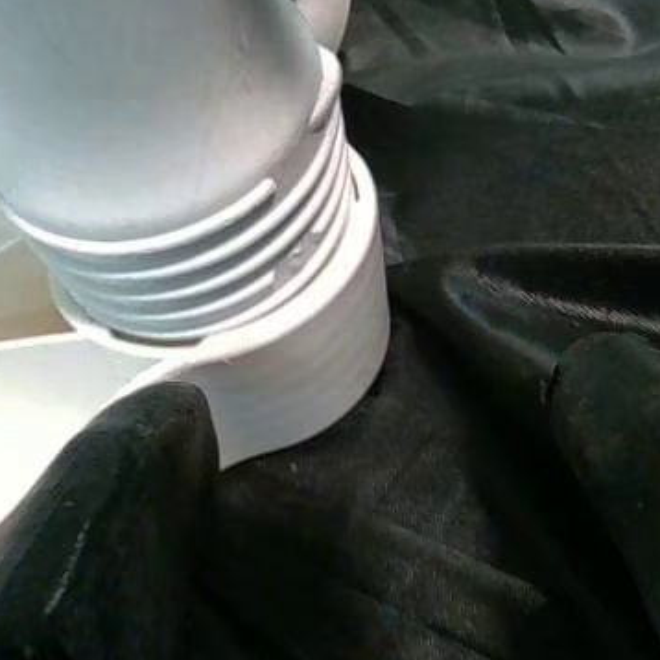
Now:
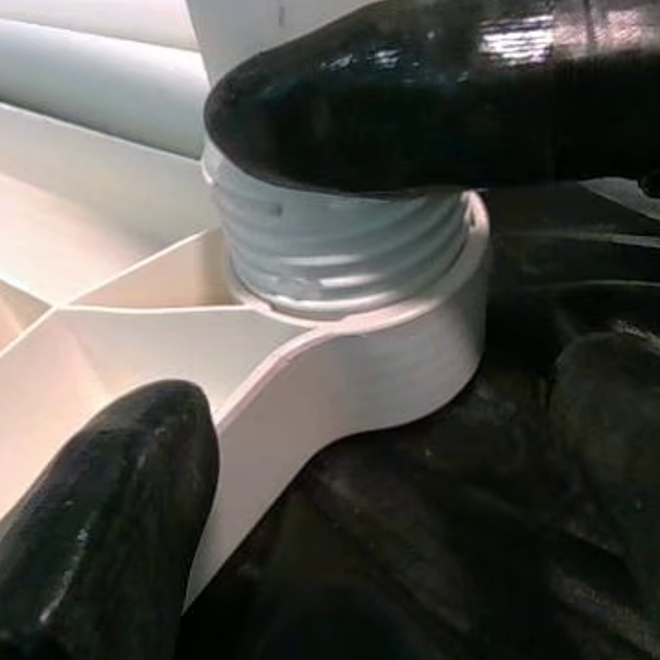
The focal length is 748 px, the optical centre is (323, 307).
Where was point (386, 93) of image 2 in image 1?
moved
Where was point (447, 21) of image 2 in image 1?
moved
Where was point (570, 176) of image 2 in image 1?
moved
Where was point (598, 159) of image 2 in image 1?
moved
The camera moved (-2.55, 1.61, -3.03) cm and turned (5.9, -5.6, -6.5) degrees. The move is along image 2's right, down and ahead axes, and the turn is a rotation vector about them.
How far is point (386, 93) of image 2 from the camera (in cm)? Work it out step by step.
Match in image 1: it moved, so can't triangulate
Depth: about 9.4 cm
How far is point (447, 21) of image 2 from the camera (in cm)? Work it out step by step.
Match in image 1: it moved, so can't triangulate
Depth: about 9.3 cm
